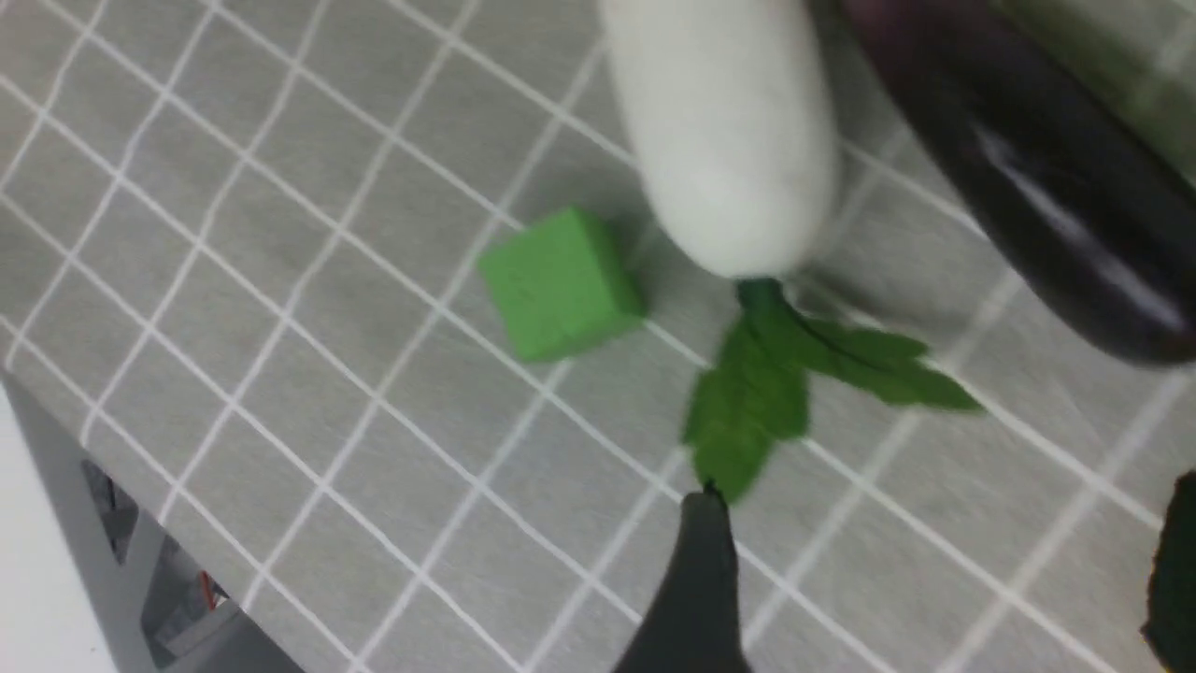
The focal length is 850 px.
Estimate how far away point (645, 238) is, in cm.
27.6
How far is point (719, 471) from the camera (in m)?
0.259
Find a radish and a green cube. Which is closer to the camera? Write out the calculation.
Radish: pixel (716, 62), depth ≈ 21.9 cm
Green cube: pixel (562, 291), depth ≈ 24.7 cm
Compare the depths: 21.9 < 24.7
Answer: radish
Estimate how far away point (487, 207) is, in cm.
29.4
